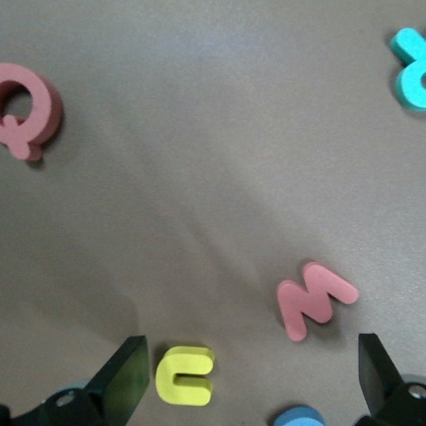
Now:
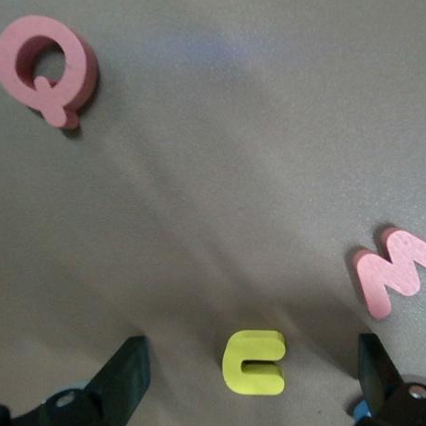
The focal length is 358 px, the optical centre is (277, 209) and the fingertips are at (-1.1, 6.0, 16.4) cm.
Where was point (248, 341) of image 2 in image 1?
[181, 356]
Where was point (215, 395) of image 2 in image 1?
[149, 403]
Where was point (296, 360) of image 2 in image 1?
[224, 374]
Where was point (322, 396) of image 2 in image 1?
[246, 408]
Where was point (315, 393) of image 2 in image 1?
[240, 406]
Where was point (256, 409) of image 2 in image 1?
[184, 418]
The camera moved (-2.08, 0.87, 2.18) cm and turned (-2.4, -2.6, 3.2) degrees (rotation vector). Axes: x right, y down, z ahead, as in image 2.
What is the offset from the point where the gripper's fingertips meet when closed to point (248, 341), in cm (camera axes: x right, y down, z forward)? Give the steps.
Match in image 1: (181, 356)
Lens distortion: small
Corrected for the turn = (181, 356) rotated by (2.4, 2.6, -3.2) degrees = (207, 342)
Disparity in x = 207 − 248 = -41 px
Pixels from centre = 207 − 277 = -70 px
Depth = (focal length × move right − pixels from centre × move ahead) / disparity = (358 × (-2.08) − (-70) × 2.18) / (-41) = (-744.64 − (-152.6)) / (-41) = -592.04 / (-41) = 14.4 cm
Right of the camera = (x − centre x) × depth / focal length = (248 − 277) × 14.4 / 358 = -1.2 cm
Down from the camera = (y − centre y) × depth / focal length = (341 − 209) × 14.4 / 358 = 5.3 cm
Offset = (right, down, depth) − fingertips = (-1.2, 5.3, 14.4) − (-1.1, 6.0, 16.4) = (-0.1, -0.7, -2.0) cm
If I closed now, would that point be between the fingertips? yes
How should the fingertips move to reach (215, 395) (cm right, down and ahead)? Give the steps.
Match in image 1: (149, 403)
Lens distortion: small
Corrected for the turn = (149, 403) rotated by (2.4, 2.6, -3.2) degrees = (180, 388)
Disparity in x = 180 − 215 = -35 px
Pixels from centre = 180 − 277 = -97 px
Depth = (focal length × move right − pixels from centre × move ahead) / disparity = (358 × (-2.08) − (-97) × 2.18) / (-35) = (-744.64 − (-211.46)) / (-35) = -533.18 / (-35) = 15.2 cm
Right of the camera = (x − centre x) × depth / focal length = (215 − 277) × 15.2 / 358 = -2.6 cm
Down from the camera = (y − centre y) × depth / focal length = (395 − 209) × 15.2 / 358 = 7.9 cm
Offset = (right, down, depth) − fingertips = (-2.6, 7.9, 15.2) − (-1.1, 6.0, 16.4) = (-1.5, 1.9, -1.2) cm
If I closed now, would that point be between the fingertips? no
